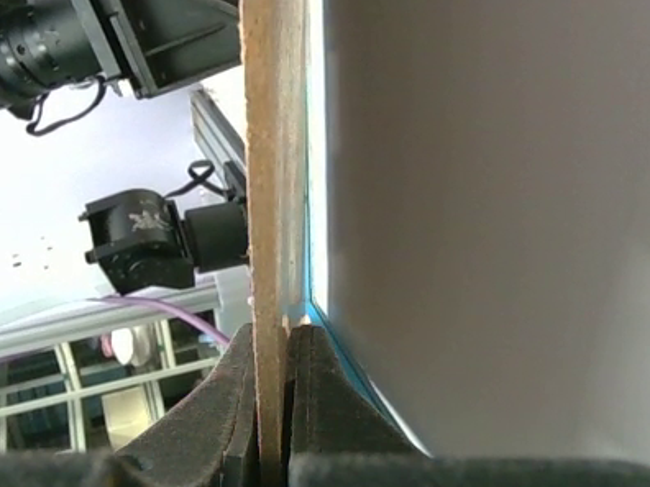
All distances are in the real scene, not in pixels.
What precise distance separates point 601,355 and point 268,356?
5.99 inches

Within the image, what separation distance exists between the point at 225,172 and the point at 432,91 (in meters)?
0.432

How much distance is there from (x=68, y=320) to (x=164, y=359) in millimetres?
2112

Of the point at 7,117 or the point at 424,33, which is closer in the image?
the point at 424,33

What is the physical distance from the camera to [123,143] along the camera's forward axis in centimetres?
83.5

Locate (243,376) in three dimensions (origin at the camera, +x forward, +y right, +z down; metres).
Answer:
(0.105, -0.013, 0.022)

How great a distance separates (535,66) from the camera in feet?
0.677

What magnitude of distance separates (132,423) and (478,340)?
9.586 ft

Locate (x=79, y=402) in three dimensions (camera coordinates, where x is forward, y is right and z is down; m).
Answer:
(2.845, -1.099, 0.713)

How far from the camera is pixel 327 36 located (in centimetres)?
36.5

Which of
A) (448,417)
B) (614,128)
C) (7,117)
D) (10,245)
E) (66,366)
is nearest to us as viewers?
(614,128)

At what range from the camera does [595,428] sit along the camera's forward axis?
0.214 metres

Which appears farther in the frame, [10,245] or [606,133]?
[10,245]

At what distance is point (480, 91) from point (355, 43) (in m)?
0.112

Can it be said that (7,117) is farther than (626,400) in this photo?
Yes

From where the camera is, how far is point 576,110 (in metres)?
0.194

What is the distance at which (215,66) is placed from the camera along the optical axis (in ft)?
1.323

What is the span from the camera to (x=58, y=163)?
32.09 inches

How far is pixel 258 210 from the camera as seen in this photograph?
83mm

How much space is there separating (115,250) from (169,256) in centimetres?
4.6

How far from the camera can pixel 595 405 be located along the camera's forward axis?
21.2 centimetres

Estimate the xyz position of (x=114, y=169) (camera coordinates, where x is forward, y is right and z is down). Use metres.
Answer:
(0.846, -0.278, -0.097)

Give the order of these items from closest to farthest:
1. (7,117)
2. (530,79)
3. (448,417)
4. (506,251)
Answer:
(530,79), (506,251), (448,417), (7,117)
